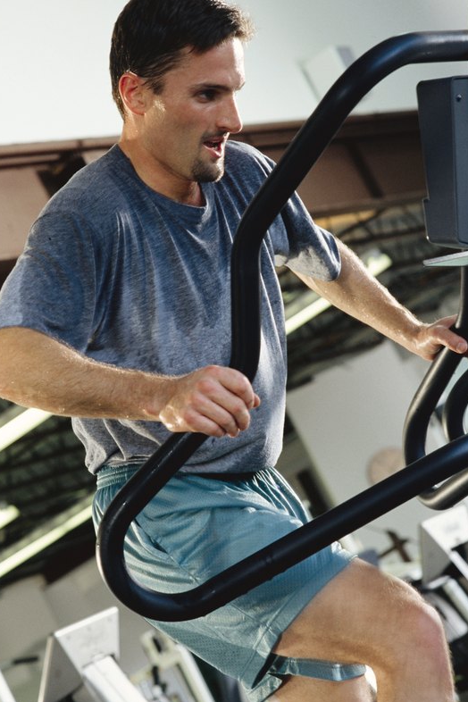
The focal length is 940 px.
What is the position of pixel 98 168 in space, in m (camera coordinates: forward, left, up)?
(1.65, 0.24, 0.32)

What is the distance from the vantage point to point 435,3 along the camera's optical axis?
599cm

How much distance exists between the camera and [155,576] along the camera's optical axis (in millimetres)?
1600

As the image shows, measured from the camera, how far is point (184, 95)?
1.61m

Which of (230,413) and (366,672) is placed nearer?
(230,413)

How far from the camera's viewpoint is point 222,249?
171cm

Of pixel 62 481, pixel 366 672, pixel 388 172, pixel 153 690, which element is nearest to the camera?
pixel 366 672

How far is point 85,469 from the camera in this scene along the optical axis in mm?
8635

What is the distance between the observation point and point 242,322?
1276 mm

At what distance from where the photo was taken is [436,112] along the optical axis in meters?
1.25

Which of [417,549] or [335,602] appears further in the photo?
[417,549]

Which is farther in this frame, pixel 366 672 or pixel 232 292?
pixel 366 672

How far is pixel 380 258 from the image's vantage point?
874 cm

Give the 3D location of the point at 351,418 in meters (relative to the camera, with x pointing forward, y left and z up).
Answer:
(9.96, -1.25, -0.72)

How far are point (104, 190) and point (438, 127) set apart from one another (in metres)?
0.62

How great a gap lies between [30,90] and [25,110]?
96mm

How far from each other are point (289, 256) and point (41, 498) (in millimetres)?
7259

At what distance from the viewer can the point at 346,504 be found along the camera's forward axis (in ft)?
4.36

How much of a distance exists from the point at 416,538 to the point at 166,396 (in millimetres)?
9163

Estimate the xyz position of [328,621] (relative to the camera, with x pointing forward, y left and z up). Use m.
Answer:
(1.36, -0.14, -0.39)

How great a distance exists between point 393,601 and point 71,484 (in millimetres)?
7821

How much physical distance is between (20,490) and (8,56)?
5.56 m

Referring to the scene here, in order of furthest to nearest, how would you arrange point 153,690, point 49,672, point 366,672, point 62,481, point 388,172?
point 62,481, point 388,172, point 153,690, point 49,672, point 366,672
